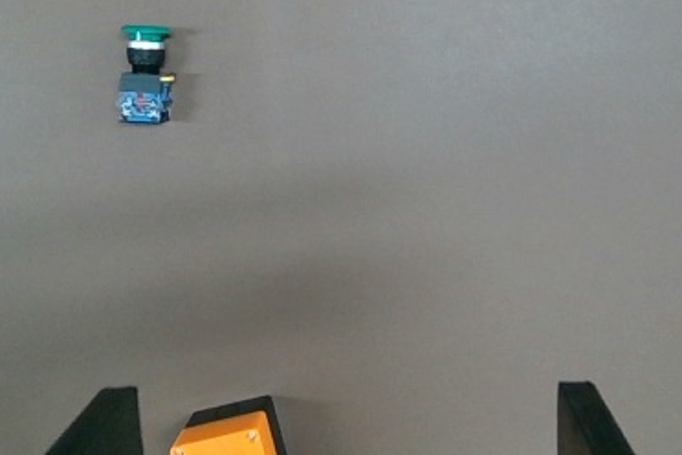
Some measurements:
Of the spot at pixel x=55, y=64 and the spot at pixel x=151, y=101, the spot at pixel x=151, y=101 is higher.
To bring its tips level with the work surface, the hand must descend 42.9 cm.
